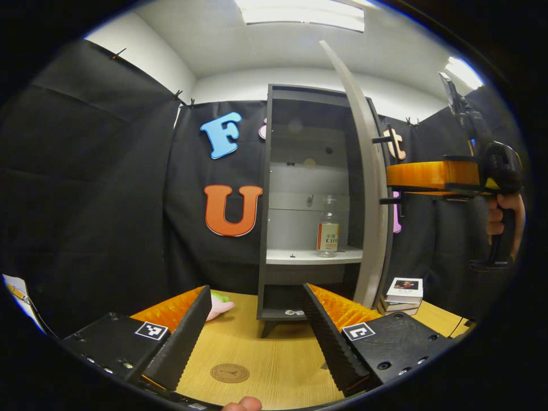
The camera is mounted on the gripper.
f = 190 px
| nearest pick (the point at (351, 285), the point at (380, 289)) | the point at (380, 289) |
| pixel of the cabinet | (292, 188) |
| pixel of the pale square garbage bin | no pale square garbage bin visible |
| bottle pixel | (327, 229) |
